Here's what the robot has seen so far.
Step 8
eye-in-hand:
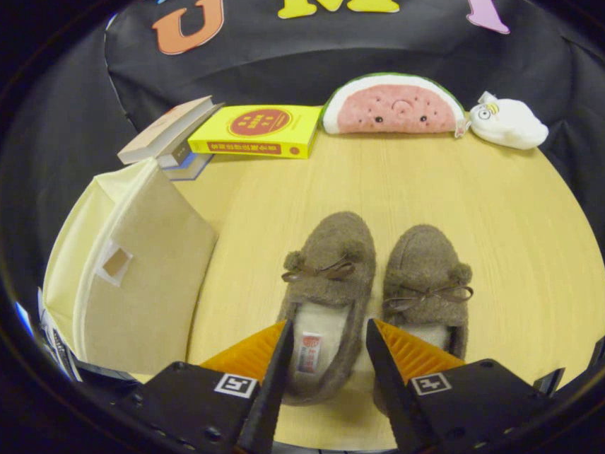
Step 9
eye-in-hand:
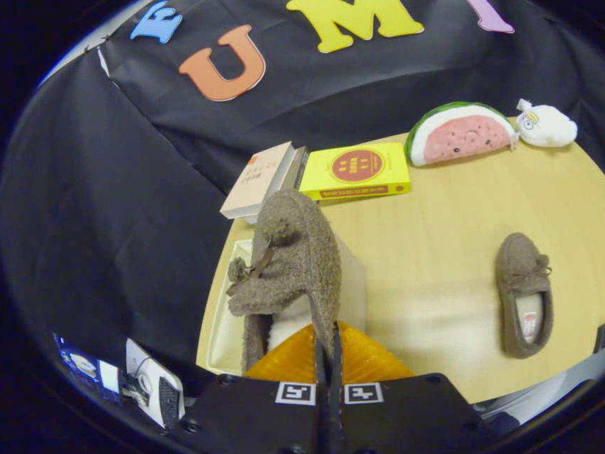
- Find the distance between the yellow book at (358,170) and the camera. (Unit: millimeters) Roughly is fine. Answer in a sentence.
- Its depth is about 526 mm.
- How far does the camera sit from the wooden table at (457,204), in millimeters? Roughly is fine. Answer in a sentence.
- Its depth is about 399 mm.
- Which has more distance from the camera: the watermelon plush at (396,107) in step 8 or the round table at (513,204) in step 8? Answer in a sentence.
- The watermelon plush is the more distant one.
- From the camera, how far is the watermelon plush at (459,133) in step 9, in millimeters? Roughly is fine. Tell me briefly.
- Roughly 388 mm from the viewpoint.
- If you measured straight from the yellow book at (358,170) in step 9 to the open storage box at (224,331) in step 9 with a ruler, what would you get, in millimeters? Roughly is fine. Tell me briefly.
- Best guess: 488 mm.
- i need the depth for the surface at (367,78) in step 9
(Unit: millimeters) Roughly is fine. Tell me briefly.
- 572 mm.
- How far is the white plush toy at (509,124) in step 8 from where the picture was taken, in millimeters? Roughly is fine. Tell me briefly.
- About 271 mm from the camera.
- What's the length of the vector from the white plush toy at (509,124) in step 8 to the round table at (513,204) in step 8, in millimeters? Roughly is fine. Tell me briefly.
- Looks like 217 mm.
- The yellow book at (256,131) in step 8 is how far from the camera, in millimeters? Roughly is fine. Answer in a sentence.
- The camera is 412 mm from the yellow book at (256,131) in step 8.
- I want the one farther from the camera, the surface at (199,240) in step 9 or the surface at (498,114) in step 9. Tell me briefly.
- The surface at (199,240) in step 9, by depth.
